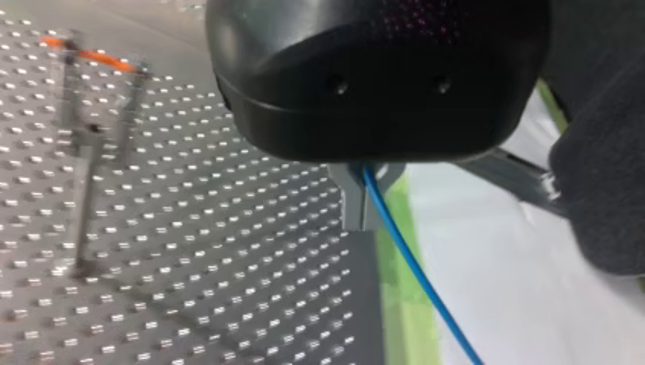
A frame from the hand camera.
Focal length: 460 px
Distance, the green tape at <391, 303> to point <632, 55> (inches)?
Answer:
28.1 in
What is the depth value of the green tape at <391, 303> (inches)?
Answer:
15.3 in
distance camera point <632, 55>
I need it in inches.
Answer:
31.6 in
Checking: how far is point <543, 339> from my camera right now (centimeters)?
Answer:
45.2 cm
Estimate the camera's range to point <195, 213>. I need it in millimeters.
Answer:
353 mm
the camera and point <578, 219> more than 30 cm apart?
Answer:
yes
